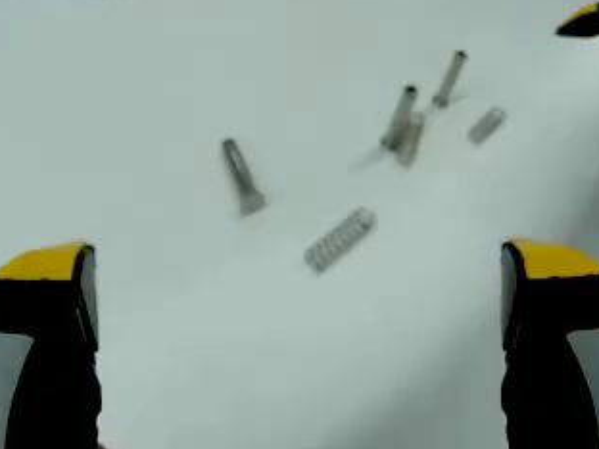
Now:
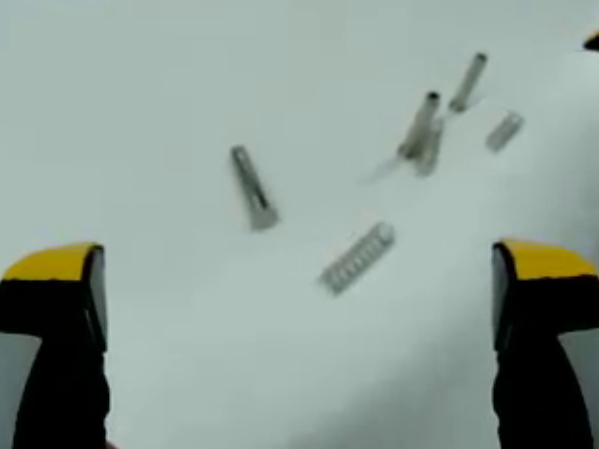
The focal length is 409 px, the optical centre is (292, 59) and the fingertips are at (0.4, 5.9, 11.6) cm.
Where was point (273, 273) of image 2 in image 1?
[260, 254]
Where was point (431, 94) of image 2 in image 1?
[408, 88]
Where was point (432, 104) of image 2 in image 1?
[411, 97]
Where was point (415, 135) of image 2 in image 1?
[396, 127]
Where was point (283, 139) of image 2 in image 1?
[271, 132]
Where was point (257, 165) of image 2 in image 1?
[247, 156]
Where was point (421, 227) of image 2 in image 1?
[403, 214]
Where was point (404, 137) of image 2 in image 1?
[386, 129]
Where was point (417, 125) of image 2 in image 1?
[398, 118]
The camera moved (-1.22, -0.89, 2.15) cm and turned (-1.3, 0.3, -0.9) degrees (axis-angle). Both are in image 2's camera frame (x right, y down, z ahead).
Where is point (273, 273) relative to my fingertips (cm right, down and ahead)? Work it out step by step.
In image 1: (260, 254)
Lens distortion: too large to triangulate
Depth ≈ 20.8 cm
Right of the camera ≈ -1.1 cm
Down from the camera ≈ 12.1 cm
Offset = (right, down, depth) - fingertips = (-1.1, 12.1, 20.8) - (0.4, 5.9, 11.6) = (-1.5, 6.2, 9.2) cm
Between the fingers? no
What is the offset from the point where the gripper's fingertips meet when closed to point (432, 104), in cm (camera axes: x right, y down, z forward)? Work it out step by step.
In image 1: (411, 97)
Lens distortion: too large to triangulate
Depth ≈ 26.4 cm
Right of the camera ≈ 9.5 cm
Down from the camera ≈ 3.0 cm
Offset = (right, down, depth) - fingertips = (9.5, 3.0, 26.4) - (0.4, 5.9, 11.6) = (9.1, -2.9, 14.8) cm
Between the fingers? no
